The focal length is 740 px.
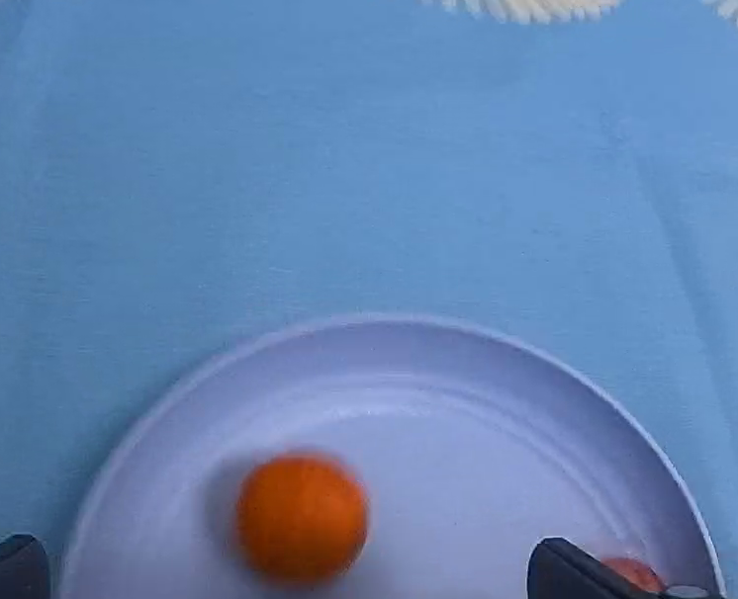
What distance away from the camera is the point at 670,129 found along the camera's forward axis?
0.377 metres

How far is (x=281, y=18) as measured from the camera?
1.224 ft

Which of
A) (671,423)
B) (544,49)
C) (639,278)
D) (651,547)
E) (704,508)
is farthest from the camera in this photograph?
(544,49)

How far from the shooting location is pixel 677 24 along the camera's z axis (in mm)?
445

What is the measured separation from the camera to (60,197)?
0.277 m

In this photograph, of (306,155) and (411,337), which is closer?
(411,337)

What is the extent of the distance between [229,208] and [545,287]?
5.23 inches

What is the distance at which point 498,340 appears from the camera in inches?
9.59

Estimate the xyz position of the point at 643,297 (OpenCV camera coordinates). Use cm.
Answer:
(11.9, -0.3, 30.4)

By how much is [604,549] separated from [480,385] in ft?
0.229

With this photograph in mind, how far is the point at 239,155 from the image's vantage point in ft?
1.018

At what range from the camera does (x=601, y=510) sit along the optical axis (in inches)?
9.09

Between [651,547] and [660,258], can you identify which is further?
[660,258]

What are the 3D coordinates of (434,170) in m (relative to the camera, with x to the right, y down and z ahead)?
(0.030, -0.058, 0.325)

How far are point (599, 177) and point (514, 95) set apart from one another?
6.3cm

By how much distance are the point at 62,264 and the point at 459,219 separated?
6.40 inches

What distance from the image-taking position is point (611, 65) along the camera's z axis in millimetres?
400

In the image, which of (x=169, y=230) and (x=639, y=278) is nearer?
(x=169, y=230)

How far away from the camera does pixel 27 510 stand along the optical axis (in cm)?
20.1

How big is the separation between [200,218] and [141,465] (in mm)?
117

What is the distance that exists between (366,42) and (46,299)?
0.707 feet

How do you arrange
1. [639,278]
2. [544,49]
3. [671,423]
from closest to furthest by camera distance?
1. [671,423]
2. [639,278]
3. [544,49]

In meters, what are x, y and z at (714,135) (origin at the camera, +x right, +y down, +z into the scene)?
(0.200, -0.096, 0.383)
